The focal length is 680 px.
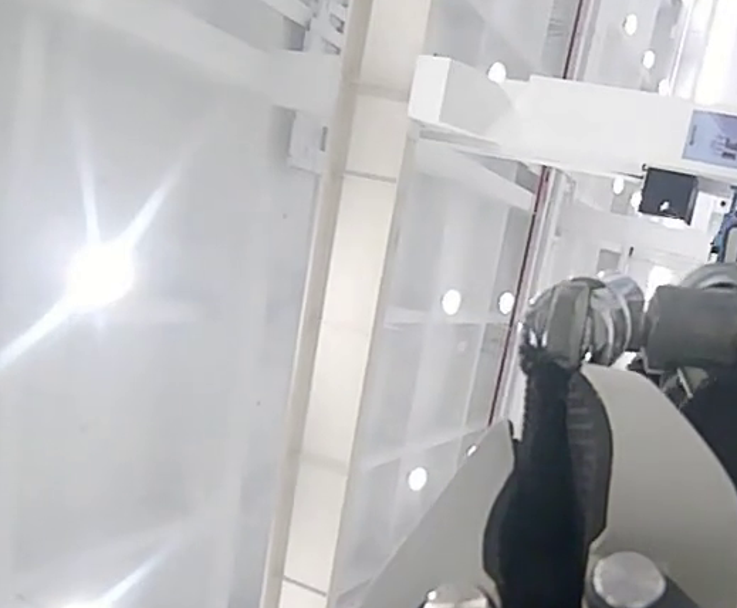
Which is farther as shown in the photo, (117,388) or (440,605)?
(117,388)

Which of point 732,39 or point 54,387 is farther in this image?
point 732,39

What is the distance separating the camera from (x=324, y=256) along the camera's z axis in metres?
4.443

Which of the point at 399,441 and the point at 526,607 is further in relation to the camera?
the point at 399,441

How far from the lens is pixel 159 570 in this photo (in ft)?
13.191

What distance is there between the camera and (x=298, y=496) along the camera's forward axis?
445.1 cm

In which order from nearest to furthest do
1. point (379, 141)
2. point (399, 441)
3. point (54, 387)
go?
point (54, 387) → point (379, 141) → point (399, 441)

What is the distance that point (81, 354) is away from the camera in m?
3.590

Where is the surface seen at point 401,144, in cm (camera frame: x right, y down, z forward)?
(21.2, -93.5, 433.9)

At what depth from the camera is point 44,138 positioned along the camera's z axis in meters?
3.365

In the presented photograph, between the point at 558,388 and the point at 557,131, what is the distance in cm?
496.3

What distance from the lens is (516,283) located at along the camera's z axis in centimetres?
584.1

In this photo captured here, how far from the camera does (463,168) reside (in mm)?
5169

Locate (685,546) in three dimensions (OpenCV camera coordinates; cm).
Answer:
(4.2, 3.2, 8.2)

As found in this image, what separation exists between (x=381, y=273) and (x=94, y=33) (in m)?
1.793

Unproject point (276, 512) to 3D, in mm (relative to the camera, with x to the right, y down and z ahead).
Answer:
(-581, 1289, 4328)

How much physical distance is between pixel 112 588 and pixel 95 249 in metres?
1.779

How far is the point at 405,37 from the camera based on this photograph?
14.175ft

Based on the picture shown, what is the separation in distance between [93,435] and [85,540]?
21.78 inches

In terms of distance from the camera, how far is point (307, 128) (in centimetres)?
438.1

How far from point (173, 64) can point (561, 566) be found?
3929 mm

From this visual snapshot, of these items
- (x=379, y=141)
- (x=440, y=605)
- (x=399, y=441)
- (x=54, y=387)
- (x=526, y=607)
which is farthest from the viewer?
(x=399, y=441)

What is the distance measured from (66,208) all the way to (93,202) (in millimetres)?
125
